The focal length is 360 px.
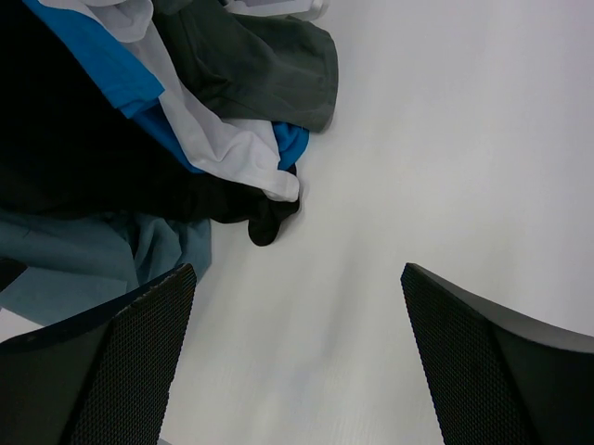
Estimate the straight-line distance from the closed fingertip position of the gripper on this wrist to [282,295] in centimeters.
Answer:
27.1

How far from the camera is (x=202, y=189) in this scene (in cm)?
48.4

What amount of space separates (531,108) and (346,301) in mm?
291

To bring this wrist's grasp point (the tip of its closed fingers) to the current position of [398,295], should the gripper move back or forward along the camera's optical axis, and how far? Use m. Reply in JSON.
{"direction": "forward", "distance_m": 0.215}

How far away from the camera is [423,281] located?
12.6 centimetres

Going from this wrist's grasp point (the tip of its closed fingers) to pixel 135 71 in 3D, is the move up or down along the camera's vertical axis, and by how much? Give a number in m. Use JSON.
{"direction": "up", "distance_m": 0.162}

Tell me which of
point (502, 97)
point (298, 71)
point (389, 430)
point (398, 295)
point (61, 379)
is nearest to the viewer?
point (61, 379)

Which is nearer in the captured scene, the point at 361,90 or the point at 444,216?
the point at 444,216

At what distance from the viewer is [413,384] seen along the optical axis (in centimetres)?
32.7

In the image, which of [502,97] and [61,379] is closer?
[61,379]

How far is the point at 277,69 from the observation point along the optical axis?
21.18 inches

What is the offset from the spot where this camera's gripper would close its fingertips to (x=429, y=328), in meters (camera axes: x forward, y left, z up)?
(-0.028, -0.045, -0.015)

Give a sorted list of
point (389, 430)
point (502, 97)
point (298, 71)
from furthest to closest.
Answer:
point (298, 71)
point (502, 97)
point (389, 430)

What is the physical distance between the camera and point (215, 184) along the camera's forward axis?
48.2cm

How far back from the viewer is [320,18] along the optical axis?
0.597 metres

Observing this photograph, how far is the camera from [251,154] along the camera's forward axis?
45.3 centimetres

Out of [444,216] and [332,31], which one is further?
[332,31]

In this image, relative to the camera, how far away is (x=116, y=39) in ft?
1.023

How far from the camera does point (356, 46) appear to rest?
1.758 feet

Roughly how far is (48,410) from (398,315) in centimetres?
32.8

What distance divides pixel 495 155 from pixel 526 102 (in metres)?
0.075

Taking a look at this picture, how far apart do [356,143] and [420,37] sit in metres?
0.184

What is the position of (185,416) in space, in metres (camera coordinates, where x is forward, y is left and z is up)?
(0.396, 0.127, -0.209)

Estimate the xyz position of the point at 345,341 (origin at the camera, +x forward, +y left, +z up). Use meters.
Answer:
(0.365, -0.045, -0.116)

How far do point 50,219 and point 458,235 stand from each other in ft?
1.289

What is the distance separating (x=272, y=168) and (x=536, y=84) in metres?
0.314

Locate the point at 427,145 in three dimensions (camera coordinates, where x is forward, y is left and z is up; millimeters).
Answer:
(423, -148, 95)
